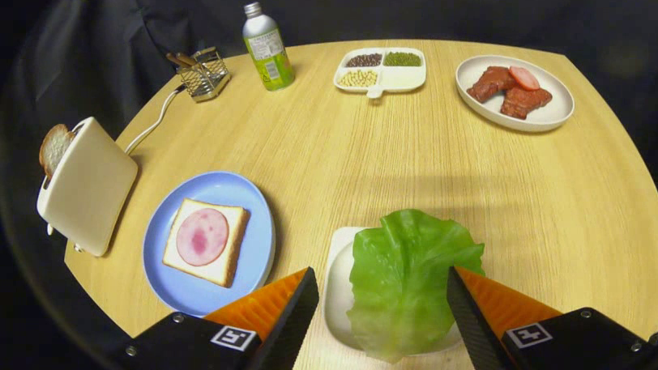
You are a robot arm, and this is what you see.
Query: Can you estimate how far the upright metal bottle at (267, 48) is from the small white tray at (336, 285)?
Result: That's roughly 0.425 metres.
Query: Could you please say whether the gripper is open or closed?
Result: The gripper is open.
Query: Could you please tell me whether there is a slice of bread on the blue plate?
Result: Yes, there is a slice of bread on the blue plate.
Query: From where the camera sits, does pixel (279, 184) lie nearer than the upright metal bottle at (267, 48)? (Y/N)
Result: Y
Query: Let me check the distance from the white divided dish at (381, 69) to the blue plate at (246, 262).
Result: That's roughly 0.402 metres.
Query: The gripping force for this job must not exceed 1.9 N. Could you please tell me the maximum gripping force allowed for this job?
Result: The maximum gripping force allowed is 1.9 N.
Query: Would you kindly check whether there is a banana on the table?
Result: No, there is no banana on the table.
